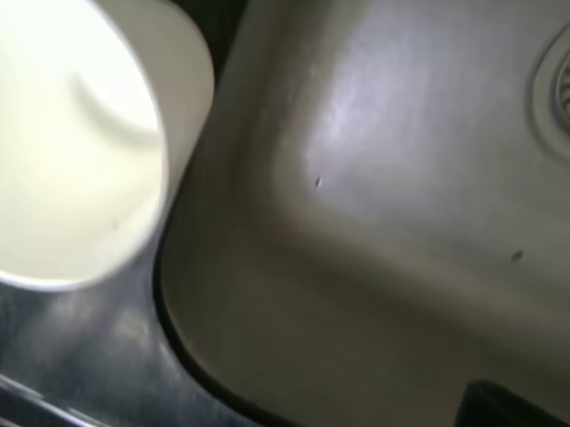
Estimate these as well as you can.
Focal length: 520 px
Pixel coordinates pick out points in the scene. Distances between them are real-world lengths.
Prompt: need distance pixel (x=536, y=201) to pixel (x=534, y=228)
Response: 0.011 m

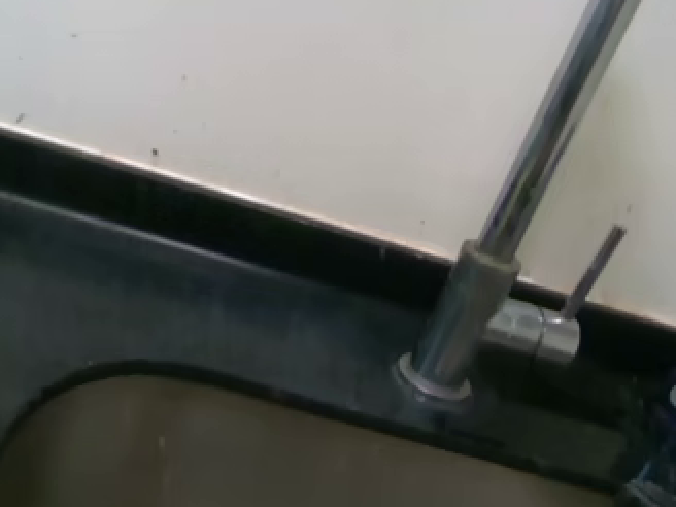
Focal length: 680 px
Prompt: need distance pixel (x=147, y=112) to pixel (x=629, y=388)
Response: 0.436 m

